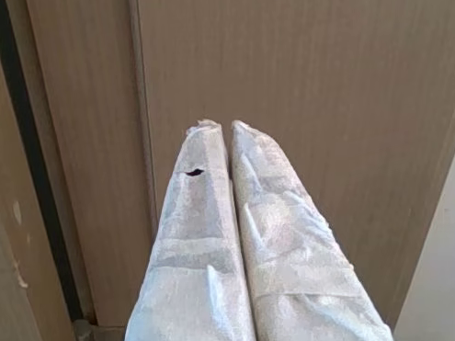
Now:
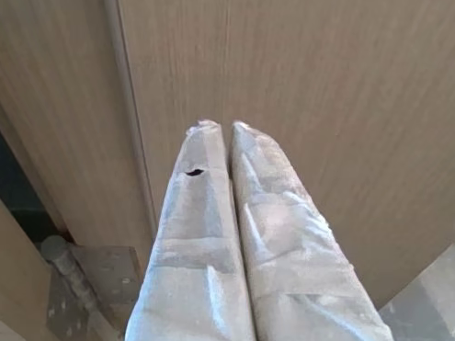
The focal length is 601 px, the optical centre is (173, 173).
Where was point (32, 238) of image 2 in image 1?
[68, 309]
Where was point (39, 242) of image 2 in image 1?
[72, 318]
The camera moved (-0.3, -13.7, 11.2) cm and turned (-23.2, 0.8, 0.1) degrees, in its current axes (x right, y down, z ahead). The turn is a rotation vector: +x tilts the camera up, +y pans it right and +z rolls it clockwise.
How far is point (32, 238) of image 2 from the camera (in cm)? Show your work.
Match in image 1: (68, 309)
Lens distortion: small
Without the rotation = (68, 309) rotated by (23.2, -0.8, -0.1) degrees = (60, 62)
Shift in y = 62 - 238 = -176 px
Pixels from centre = 62 - 173 = -111 px
Depth = (focal length * move down - pixels from centre * move ahead) / shift = (601 * (-13.7) - (-111) * 11.2) / (-176) = (-8233.7 - (-1243.2)) / (-176) = -6990.5 / (-176) = 39.7 cm
